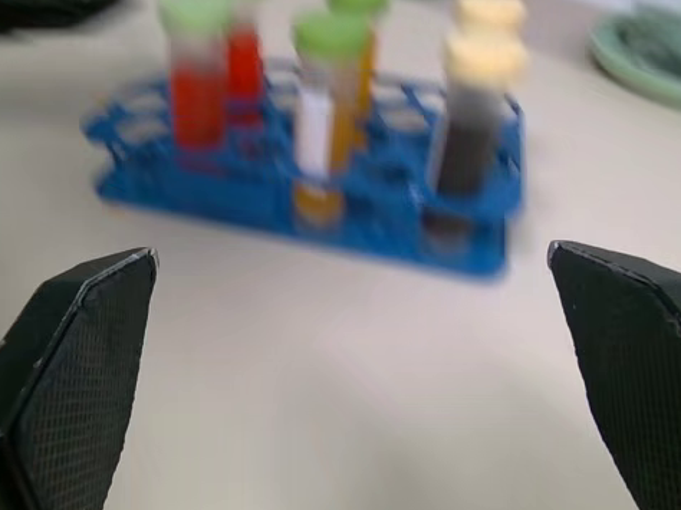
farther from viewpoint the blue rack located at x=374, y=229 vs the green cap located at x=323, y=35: blue rack
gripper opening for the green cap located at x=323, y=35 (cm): 3
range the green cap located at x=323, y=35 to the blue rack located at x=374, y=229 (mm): 111
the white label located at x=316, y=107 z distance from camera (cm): 26
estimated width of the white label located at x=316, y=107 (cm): 2
